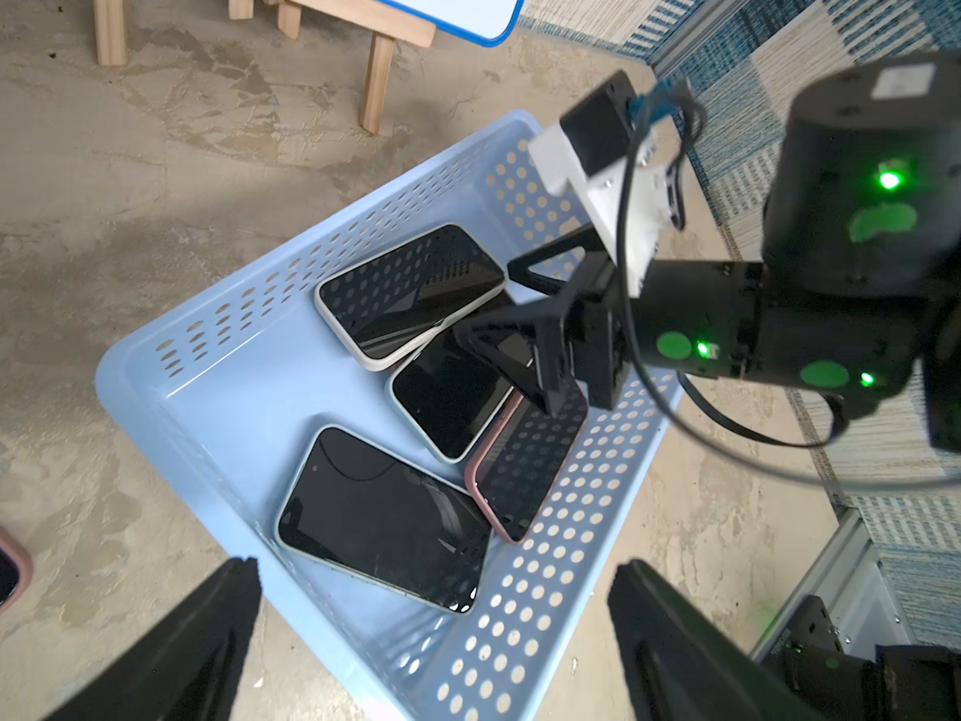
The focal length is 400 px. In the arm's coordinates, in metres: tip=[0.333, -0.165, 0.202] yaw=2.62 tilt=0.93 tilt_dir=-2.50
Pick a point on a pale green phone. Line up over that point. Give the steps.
Pale green phone: pixel (380, 493)
Going straight down, the gripper lands at: (306, 541)
Gap right in the picture: about 0.044 m
Gap up in the picture: about 0.026 m
Picture right, in the arm's axes = (cos(yaw), sin(yaw)) = (cos(2.62), sin(2.62)) = (-0.867, 0.498)
Picture up, in the arm's axes = (-sin(yaw), cos(yaw)) = (-0.498, -0.867)
Move = gap right * picture right + gap up * picture up = 0.044 * (-0.867, 0.498) + 0.026 * (-0.498, -0.867) = (-0.051, -0.001) m
Target = tip + move = (0.333, -0.165) + (-0.051, -0.001) = (0.282, -0.166) m
Distance to move = sqrt((-0.051)^2 + (-0.001)^2) = 0.051 m
Already lined up (within 0.02 m)? 0.051 >= 0.02, so no
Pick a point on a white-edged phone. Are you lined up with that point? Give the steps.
White-edged phone: pixel (450, 393)
Going straight down, the gripper lands at: (306, 541)
Gap right in the picture: about 0.088 m
Gap up in the picture: about 0.090 m
Picture right, in the arm's axes = (cos(yaw), sin(yaw)) = (cos(2.62), sin(2.62)) = (-0.867, 0.498)
Picture up, in the arm's axes = (-sin(yaw), cos(yaw)) = (-0.498, -0.867)
Move = gap right * picture right + gap up * picture up = 0.088 * (-0.867, 0.498) + 0.090 * (-0.498, -0.867) = (-0.121, -0.034) m
Target = tip + move = (0.333, -0.165) + (-0.121, -0.034) = (0.212, -0.199) m
Distance to move = sqrt((-0.121)^2 + (-0.034)^2) = 0.126 m
Lined up (within 0.02 m)? 0.126 >= 0.02, so no
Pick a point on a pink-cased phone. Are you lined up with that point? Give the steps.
Pink-cased phone: pixel (530, 469)
Going straight down, the gripper lands at: (306, 541)
Gap right in the picture: about 0.162 m
Gap up in the picture: about 0.043 m
Picture right, in the arm's axes = (cos(yaw), sin(yaw)) = (cos(2.62), sin(2.62)) = (-0.867, 0.498)
Picture up, in the arm's axes = (-sin(yaw), cos(yaw)) = (-0.498, -0.867)
Move = gap right * picture right + gap up * picture up = 0.162 * (-0.867, 0.498) + 0.043 * (-0.498, -0.867) = (-0.162, 0.043) m
Target = tip + move = (0.333, -0.165) + (-0.162, 0.043) = (0.171, -0.122) m
Distance to move = sqrt((-0.162)^2 + 0.043^2) = 0.168 m
Lined up (within 0.02 m)? 0.168 >= 0.02, so no
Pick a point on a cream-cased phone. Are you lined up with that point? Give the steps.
Cream-cased phone: pixel (412, 294)
Going straight down, the gripper lands at: (306, 541)
Gap right in the picture: about 0.056 m
Gap up in the picture: about 0.157 m
Picture right, in the arm's axes = (cos(yaw), sin(yaw)) = (cos(2.62), sin(2.62)) = (-0.867, 0.498)
Picture up, in the arm's axes = (-sin(yaw), cos(yaw)) = (-0.498, -0.867)
Move = gap right * picture right + gap up * picture up = 0.056 * (-0.867, 0.498) + 0.157 * (-0.498, -0.867) = (-0.127, -0.108) m
Target = tip + move = (0.333, -0.165) + (-0.127, -0.108) = (0.206, -0.273) m
Distance to move = sqrt((-0.127)^2 + (-0.108)^2) = 0.167 m
Lined up (within 0.02 m)? 0.167 >= 0.02, so no
